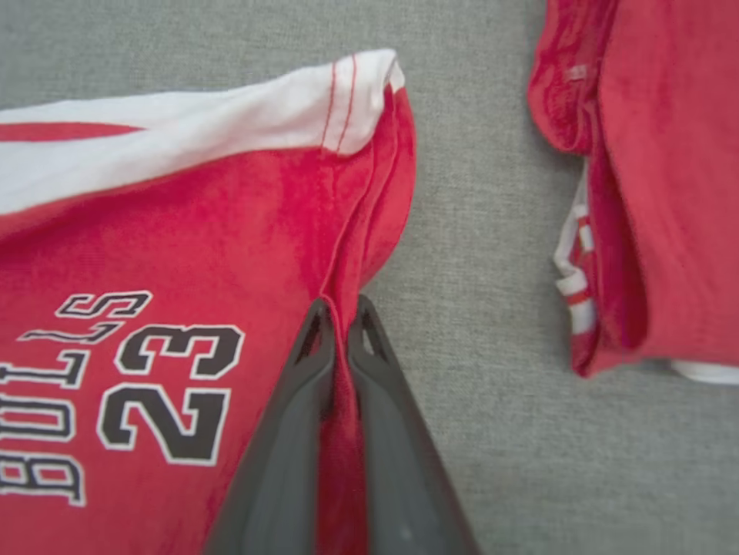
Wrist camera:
distance from camera to the surface at (456, 253)?
13.7 centimetres.
What depth does the camera see the surface at (586, 25) at?
14.5 centimetres.
Distance of the surface at (673, 433) from the lens?
12.9 centimetres.
